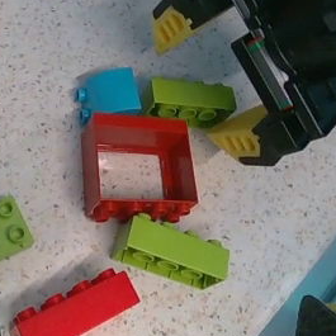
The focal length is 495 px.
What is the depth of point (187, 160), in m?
0.32
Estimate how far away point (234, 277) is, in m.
0.33
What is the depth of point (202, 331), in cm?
30.2
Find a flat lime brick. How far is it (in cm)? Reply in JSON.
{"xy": [169, 250], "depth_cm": 28.4}
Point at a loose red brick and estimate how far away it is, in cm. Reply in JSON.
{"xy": [76, 315], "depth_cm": 25.0}
